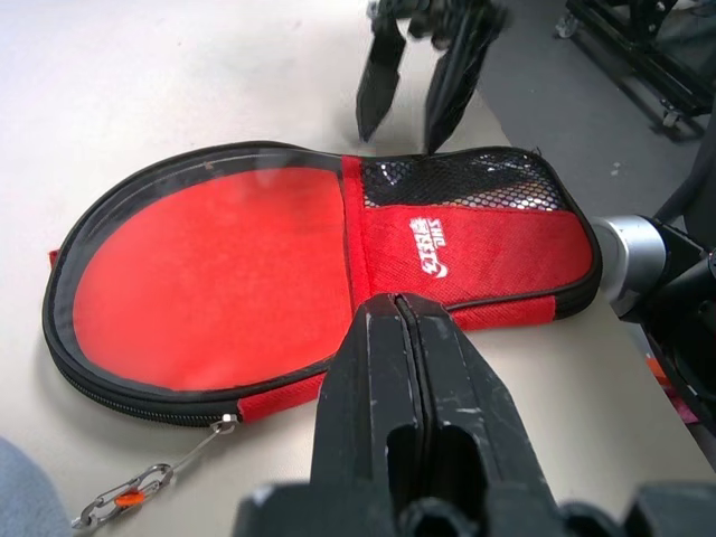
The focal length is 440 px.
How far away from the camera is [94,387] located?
18.3 centimetres

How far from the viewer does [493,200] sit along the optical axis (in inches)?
9.08

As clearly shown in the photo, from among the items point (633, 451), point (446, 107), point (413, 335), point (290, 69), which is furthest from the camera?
point (290, 69)

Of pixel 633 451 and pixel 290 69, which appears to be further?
pixel 290 69

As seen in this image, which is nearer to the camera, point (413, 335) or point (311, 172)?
point (413, 335)

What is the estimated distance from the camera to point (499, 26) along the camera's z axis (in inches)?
8.88

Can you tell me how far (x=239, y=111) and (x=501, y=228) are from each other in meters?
0.23

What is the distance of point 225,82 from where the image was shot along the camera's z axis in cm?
37.0

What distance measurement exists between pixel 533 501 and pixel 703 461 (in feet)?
0.55

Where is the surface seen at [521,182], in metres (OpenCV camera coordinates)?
(0.089, -0.049, 0.238)

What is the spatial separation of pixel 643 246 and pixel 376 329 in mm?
390

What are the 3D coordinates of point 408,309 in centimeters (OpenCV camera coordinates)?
(0.9, 0.7, 8.2)

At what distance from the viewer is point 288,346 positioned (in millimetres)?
190

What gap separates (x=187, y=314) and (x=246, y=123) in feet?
0.59

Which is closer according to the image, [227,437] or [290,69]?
[227,437]

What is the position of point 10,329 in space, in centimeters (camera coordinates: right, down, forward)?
(-18.0, 3.0, 22.5)

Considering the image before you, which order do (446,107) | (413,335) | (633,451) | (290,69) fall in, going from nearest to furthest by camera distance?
(413,335)
(633,451)
(446,107)
(290,69)

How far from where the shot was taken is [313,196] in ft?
0.81

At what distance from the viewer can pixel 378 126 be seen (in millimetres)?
296

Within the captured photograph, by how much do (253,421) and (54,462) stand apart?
0.09 meters

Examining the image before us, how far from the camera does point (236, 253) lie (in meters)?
0.23

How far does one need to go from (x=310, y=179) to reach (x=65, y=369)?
15.4 cm

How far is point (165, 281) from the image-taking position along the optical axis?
0.22m
